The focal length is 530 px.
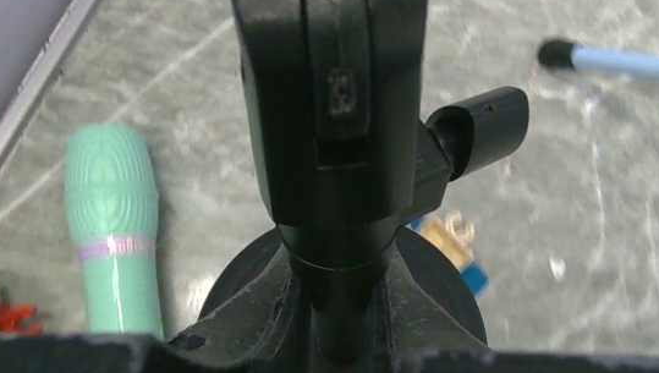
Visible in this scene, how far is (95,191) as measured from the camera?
10.53 inches

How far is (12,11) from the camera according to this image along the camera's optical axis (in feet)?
1.089

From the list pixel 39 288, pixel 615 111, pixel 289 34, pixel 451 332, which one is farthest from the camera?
pixel 615 111

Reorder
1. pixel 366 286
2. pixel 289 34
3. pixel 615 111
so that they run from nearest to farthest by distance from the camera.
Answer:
pixel 289 34 → pixel 366 286 → pixel 615 111

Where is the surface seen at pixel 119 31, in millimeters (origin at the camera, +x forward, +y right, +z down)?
(342, -132, -98)

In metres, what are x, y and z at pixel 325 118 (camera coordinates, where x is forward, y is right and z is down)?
(0.068, 0.000, -0.009)

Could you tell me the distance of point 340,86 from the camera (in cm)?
6.6

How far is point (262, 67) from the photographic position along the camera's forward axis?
0.063 meters

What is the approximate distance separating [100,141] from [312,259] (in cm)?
21.4

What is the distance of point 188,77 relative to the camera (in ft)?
1.099

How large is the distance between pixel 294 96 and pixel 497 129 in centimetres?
7.7

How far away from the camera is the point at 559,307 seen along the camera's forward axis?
304mm

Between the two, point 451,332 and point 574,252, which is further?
point 574,252

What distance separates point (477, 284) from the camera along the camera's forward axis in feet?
0.918

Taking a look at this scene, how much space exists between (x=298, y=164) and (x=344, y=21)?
0.021 metres

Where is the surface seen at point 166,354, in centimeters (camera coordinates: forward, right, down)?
(4.0, -1.2, 1.3)

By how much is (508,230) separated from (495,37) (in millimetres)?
137

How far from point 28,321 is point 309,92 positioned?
279 millimetres

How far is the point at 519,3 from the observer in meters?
0.367

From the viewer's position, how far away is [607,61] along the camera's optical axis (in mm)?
313

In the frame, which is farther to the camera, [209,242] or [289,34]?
[209,242]

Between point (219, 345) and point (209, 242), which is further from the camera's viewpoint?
point (209, 242)

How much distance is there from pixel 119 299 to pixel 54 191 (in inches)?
3.54
